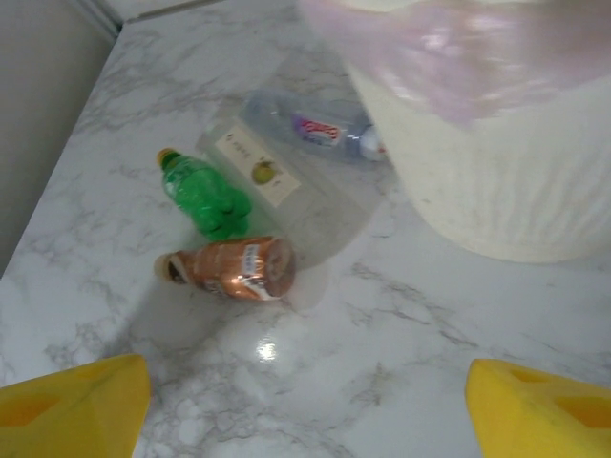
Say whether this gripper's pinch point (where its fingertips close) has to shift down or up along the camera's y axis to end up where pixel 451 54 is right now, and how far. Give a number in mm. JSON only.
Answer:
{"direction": "up", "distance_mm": 90}

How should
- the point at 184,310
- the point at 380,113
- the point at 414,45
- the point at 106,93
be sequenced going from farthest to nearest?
the point at 106,93 → the point at 184,310 → the point at 380,113 → the point at 414,45

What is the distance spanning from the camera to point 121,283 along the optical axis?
466 millimetres

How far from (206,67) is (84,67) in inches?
13.48

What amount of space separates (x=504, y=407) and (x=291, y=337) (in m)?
0.292

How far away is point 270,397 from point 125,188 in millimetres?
366

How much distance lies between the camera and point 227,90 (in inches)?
20.94

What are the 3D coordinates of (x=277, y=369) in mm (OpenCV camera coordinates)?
(-26, 128, 350)

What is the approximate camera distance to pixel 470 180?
0.201 metres

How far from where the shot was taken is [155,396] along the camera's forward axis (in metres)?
0.388

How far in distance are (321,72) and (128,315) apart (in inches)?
15.00

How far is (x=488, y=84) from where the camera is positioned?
11.8 centimetres

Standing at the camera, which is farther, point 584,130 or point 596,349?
point 596,349

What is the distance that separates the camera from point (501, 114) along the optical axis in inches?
5.36

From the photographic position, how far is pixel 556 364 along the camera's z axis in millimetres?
272

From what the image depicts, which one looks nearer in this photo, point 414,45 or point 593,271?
point 414,45

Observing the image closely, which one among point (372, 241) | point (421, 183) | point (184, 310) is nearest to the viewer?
point (421, 183)

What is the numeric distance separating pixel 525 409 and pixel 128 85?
0.724 m

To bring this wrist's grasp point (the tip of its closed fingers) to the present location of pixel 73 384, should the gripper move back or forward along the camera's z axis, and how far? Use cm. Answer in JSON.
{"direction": "back", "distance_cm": 1.9}

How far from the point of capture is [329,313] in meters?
0.351

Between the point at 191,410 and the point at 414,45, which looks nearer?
the point at 414,45

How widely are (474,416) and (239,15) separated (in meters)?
0.652

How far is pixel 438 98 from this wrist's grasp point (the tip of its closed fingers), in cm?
10.8

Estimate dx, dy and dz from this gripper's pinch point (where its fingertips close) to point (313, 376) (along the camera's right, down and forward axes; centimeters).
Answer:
(0.7, 9.3, 24.2)

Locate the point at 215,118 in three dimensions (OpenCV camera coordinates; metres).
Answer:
(-0.125, -0.157, 0.519)

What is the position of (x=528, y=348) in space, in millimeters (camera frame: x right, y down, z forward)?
(169, 88, 282)

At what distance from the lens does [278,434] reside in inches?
12.86
